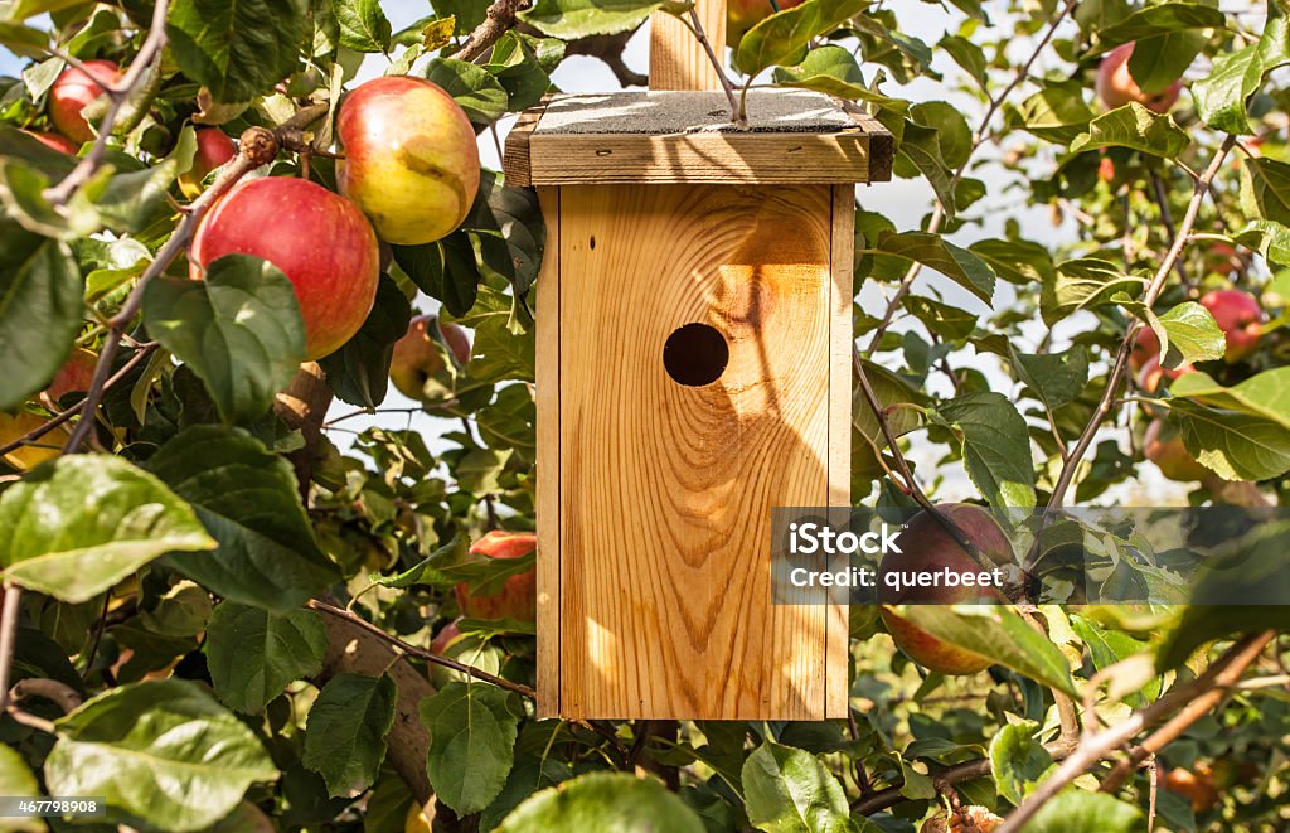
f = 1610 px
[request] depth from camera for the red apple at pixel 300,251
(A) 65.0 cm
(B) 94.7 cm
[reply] A
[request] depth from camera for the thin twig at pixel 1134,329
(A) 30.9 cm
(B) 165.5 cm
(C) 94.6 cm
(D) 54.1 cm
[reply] C
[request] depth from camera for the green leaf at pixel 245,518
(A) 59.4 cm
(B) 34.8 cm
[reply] A
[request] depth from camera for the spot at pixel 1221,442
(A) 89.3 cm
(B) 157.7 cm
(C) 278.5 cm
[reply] A
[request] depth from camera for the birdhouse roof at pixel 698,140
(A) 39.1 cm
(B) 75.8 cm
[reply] B
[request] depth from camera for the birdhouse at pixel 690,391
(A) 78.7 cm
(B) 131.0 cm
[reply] A
